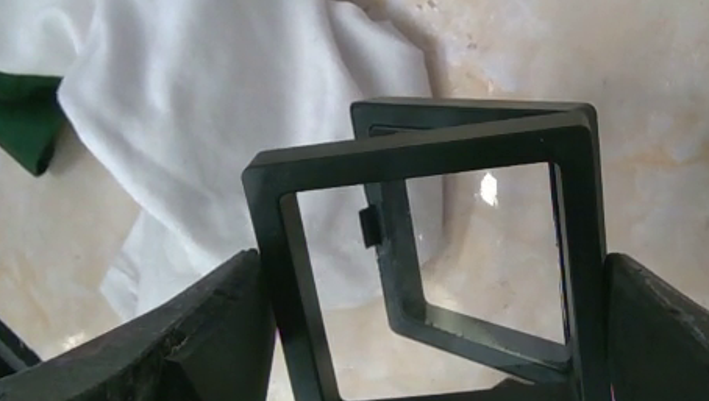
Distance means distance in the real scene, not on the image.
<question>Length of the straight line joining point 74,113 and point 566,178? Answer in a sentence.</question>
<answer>A straight line from point 74,113 to point 566,178 would be 161 millimetres long.</answer>
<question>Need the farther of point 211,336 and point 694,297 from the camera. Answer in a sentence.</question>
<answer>Of point 211,336 and point 694,297, the one sitting further away is point 694,297.</answer>
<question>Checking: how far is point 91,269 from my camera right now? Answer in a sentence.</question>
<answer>The camera's distance to point 91,269 comes out to 383 millimetres.</answer>
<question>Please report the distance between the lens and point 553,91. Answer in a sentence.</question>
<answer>The distance from the camera to point 553,91 is 214 millimetres.</answer>
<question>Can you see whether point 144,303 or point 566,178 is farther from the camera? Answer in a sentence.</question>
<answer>In this photo, of point 144,303 and point 566,178, the more distant one is point 144,303.</answer>
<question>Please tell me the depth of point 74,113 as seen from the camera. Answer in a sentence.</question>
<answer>The depth of point 74,113 is 223 millimetres.</answer>
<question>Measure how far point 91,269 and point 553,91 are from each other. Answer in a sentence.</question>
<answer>The distance of point 91,269 from point 553,91 is about 273 millimetres.</answer>
